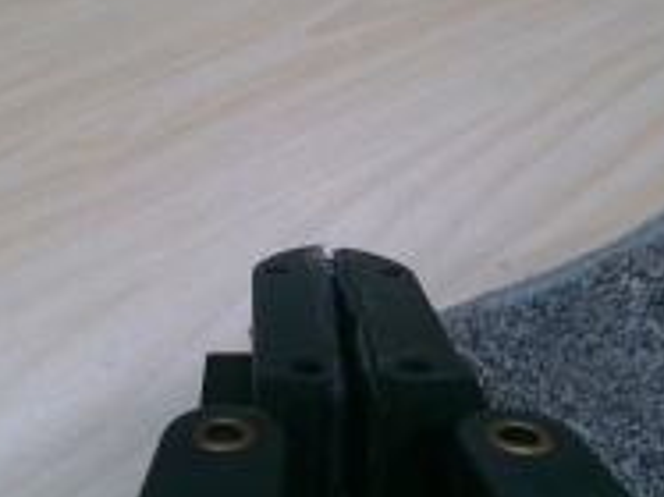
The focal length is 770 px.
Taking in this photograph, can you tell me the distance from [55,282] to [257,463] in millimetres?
133

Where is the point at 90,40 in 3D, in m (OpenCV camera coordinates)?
(-0.075, -0.064, 0.234)

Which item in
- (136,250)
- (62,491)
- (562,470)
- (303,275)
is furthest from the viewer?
(136,250)

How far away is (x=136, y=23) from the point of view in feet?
0.79

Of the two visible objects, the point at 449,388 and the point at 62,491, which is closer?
the point at 449,388

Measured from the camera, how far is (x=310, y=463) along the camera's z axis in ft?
0.27

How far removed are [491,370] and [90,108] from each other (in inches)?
5.20

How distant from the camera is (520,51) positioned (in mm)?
249

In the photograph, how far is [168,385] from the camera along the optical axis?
0.575ft

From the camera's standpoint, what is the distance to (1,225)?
19.4cm

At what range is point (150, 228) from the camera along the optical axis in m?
0.20

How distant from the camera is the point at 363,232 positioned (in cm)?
20.5

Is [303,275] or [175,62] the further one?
[175,62]

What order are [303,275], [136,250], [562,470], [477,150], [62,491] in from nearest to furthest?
[562,470] < [303,275] < [62,491] < [136,250] < [477,150]

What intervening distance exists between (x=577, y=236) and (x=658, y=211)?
0.03 m

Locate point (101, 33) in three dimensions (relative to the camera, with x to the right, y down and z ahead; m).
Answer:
(-0.072, -0.067, 0.236)

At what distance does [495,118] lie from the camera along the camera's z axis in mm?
232

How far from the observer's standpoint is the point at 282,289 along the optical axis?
0.11m

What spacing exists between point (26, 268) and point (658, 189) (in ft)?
0.56

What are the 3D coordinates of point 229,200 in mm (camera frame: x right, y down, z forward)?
(-28, -13, 206)

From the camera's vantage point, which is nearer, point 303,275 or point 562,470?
point 562,470

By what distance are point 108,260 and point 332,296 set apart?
95mm
